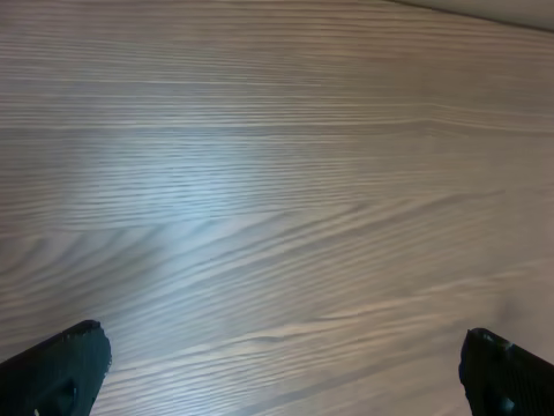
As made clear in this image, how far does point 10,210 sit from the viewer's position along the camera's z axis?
11.93 inches

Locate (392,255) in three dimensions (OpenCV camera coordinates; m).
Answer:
(0.145, 0.060, 0.465)

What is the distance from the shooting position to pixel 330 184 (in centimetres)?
43.0

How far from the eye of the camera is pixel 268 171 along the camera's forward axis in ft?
1.31

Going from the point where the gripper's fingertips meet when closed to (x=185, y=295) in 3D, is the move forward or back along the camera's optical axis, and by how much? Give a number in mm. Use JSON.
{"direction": "forward", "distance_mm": 263}

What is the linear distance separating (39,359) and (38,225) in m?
0.28

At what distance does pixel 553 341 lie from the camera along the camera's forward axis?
0.60 metres

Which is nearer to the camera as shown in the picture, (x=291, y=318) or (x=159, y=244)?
(x=159, y=244)

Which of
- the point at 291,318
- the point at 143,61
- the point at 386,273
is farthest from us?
the point at 386,273

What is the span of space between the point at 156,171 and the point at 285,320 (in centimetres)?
20.2

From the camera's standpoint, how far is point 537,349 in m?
0.58

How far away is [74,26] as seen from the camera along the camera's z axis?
1.073 ft

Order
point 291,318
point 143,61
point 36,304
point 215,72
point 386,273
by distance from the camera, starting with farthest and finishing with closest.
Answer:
point 386,273 > point 291,318 > point 215,72 > point 143,61 > point 36,304

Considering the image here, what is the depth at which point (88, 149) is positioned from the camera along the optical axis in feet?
1.08

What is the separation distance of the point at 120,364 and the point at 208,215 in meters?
0.15

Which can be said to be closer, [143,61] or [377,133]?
[143,61]

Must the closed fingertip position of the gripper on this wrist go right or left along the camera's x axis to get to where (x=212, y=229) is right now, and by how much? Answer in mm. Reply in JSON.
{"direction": "left", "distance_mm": 64}

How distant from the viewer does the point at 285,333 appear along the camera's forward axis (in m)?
0.40

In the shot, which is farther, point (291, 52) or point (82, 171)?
point (291, 52)

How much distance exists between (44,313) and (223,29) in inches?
12.23

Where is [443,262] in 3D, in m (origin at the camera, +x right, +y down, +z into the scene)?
(0.226, 0.074, 0.501)

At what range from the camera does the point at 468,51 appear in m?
0.54

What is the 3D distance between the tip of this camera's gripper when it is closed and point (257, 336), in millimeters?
308

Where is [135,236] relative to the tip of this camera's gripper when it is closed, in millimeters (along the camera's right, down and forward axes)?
(-129, -8, 246)

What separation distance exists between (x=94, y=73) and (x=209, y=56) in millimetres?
109

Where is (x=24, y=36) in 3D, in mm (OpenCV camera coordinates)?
(-208, -142, 312)

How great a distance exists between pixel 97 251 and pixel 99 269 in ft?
0.05
